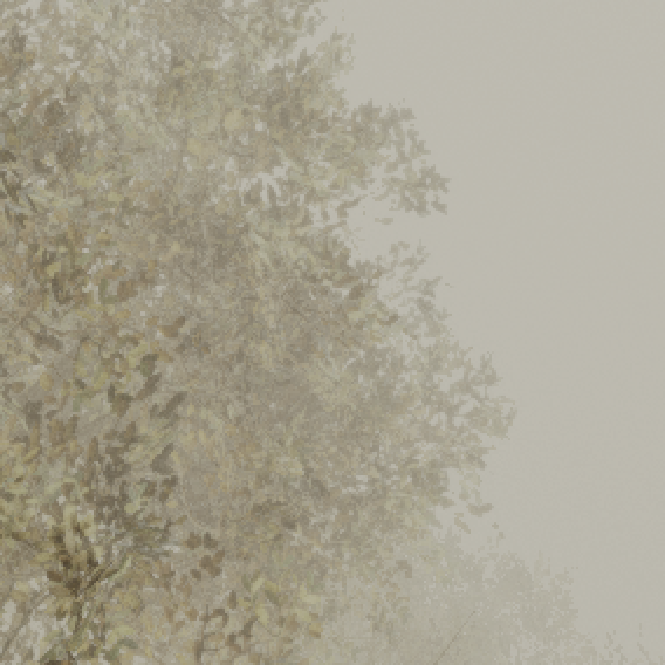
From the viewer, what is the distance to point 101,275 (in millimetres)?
4720

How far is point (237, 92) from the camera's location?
5999 mm

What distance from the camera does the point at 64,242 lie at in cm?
451

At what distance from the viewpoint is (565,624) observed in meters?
17.3

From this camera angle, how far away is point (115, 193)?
5105 mm

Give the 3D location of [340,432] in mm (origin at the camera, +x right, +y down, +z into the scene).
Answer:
(57, 1025, 7877)

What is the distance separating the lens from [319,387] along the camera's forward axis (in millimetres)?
7937

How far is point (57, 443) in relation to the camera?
17.2 feet

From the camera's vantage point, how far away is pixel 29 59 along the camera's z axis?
4499mm

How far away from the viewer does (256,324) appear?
657 centimetres

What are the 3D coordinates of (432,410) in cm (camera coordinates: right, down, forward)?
(111, 88, 865)

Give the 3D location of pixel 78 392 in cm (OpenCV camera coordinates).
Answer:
(-158, 36, 455)
